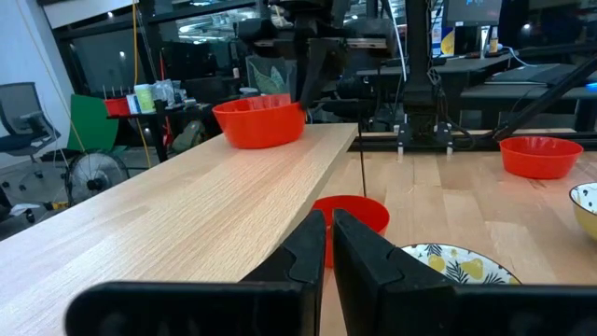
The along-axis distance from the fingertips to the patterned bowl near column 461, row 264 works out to 5.8 in.
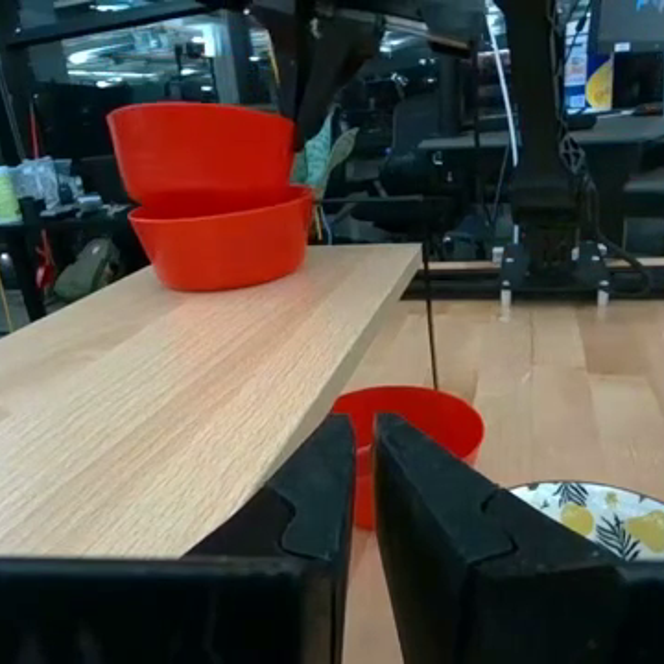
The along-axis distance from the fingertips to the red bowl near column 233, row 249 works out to 10.2 in.
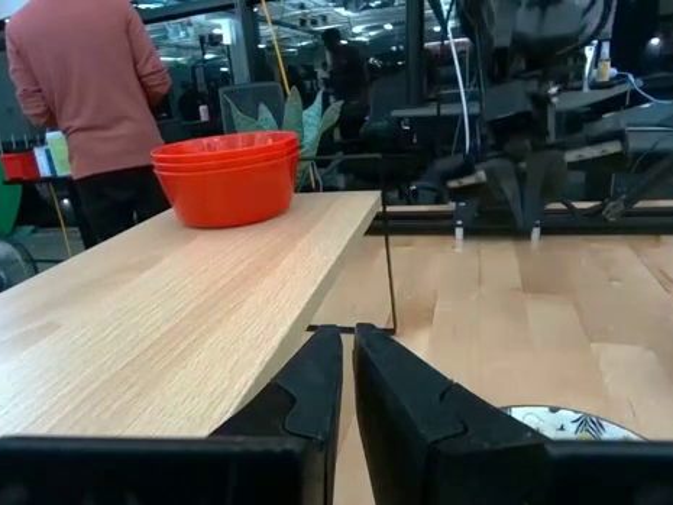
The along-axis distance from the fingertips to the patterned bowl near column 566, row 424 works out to 5.0 in.
